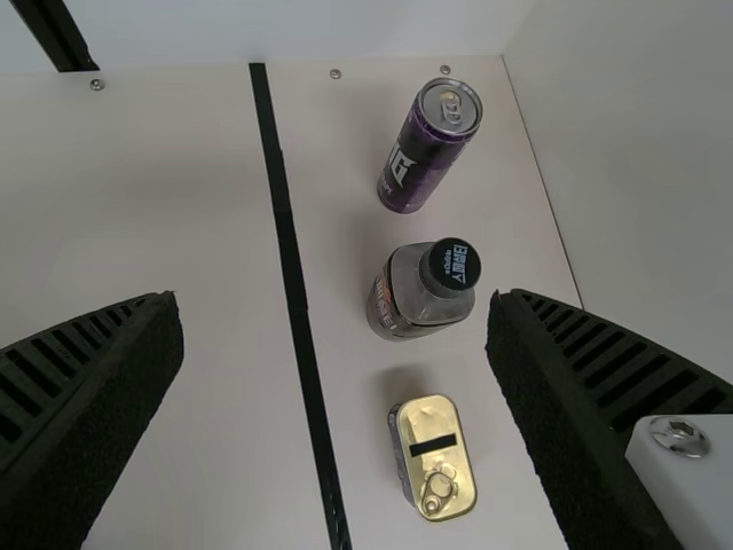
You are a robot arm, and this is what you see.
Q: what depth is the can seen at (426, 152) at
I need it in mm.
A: Close to 379 mm.
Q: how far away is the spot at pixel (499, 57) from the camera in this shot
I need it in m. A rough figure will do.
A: I'd say 0.58 m.
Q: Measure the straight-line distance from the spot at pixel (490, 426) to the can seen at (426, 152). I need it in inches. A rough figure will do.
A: Roughly 11 in in a straight line.
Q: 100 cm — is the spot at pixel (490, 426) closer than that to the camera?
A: yes
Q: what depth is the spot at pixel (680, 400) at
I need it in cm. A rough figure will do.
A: Approximately 7 cm.
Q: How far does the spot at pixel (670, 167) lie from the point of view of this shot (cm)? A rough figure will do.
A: 38 cm.
